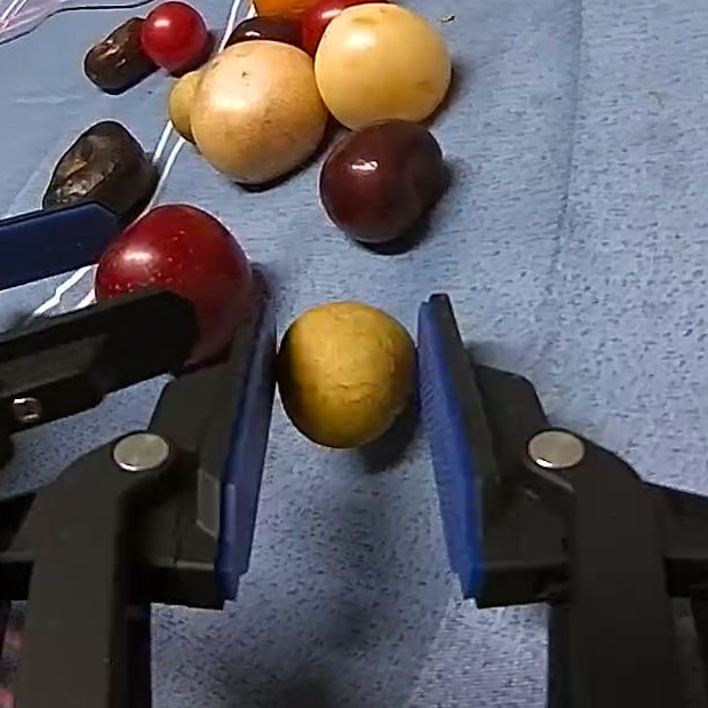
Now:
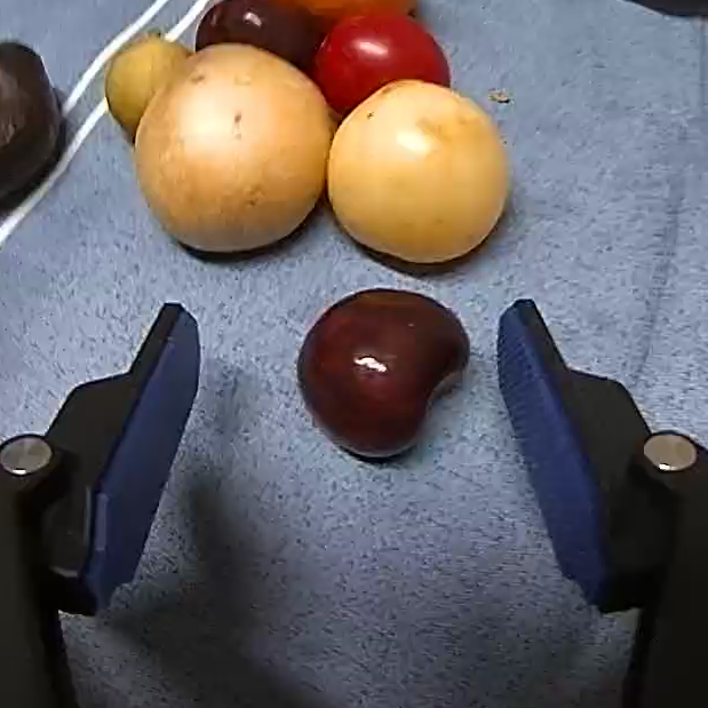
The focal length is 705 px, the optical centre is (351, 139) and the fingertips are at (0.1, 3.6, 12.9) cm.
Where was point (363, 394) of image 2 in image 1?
[360, 186]
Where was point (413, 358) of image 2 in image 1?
[383, 148]
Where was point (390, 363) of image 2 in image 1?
[376, 160]
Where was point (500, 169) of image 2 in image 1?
[425, 34]
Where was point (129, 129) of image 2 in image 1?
[189, 133]
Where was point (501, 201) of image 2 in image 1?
[444, 60]
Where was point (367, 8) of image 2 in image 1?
out of view
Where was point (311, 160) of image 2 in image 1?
[304, 86]
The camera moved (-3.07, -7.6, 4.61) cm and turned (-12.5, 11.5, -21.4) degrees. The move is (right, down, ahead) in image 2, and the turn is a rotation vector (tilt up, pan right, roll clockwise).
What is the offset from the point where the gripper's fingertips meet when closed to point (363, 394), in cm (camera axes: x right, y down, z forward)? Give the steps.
Same point in image 1: (360, 186)
Lens distortion: small
With the camera's turn undone = (360, 186) rotated by (12.5, -11.5, 21.4) degrees = (230, 7)
Disparity in y = 7 − 394 = -387 px
Pixels from centre = 7 − 139 = -132 px
Depth = (focal length × move down − pixels from centre × move ahead) / disparity = (705 × (-7.6) − (-132) × 4.61) / (-387) = (-5358 − (-608.52)) / (-387) = -4749.48 / (-387) = 12.3 cm
Right of the camera ≈ 0.2 cm
Down from the camera ≈ 4.7 cm
From the fingertips = (right, down, depth) − fingertips = (0.2, 4.7, 12.3) − (0.1, 3.6, 12.9) = (0.1, 1.1, -0.6) cm
Is that point where the fingertips would close? yes
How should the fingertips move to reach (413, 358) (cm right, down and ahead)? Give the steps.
Same point in image 1: (383, 148)
Lens distortion: small
With the camera's turn undone = (383, 148) rotated by (12.5, -11.5, 21.4) degrees = (266, -21)
Disparity in y = -21 − 358 = -379 px
Pixels from centre = -21 − 139 = -160 px
Depth = (focal length × move down − pixels from centre × move ahead) / disparity = (705 × (-7.6) − (-160) × 4.61) / (-379) = (-5358 − (-737.6)) / (-379) = -4620.4 / (-379) = 12.2 cm
Right of the camera = (x − centre x) × depth / focal length = (413 − 351) × 12.2 / 705 = 1.1 cm
Down from the camera = (y − centre y) × depth / focal length = (358 − 139) × 12.2 / 705 = 3.8 cm
From the fingertips = (right, down, depth) − fingertips = (1.1, 3.8, 12.2) − (0.1, 3.6, 12.9) = (1.0, 0.2, -0.7) cm
Is that point where the fingertips would close? yes
